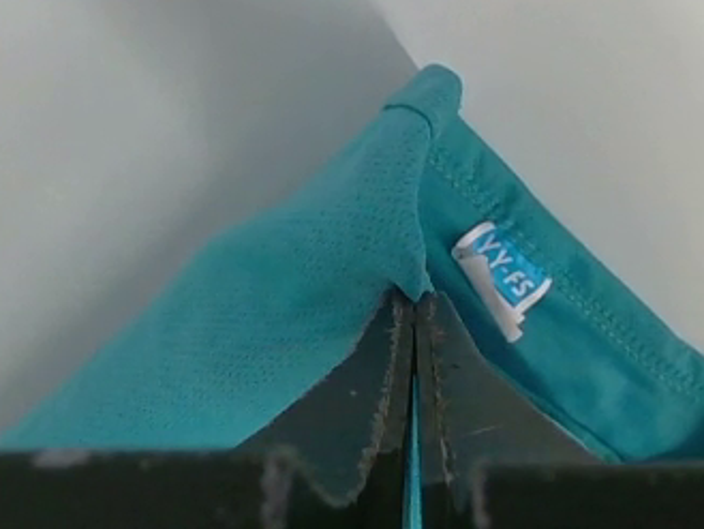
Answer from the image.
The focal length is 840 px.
nearest pick (point <662, 16>, point <339, 405>): point <339, 405>
camera depth of point <640, 322>: 214 mm
the small white label at <499, 279> camera depth: 204 mm
true distance the small white label at <499, 279> to point <232, 174>: 72 mm
point <71, 54> z distance from camera: 205 mm
point <392, 371> vs point <232, 174> nearer camera: point <392, 371>
line length point <606, 165> to point <71, 54>: 136 mm
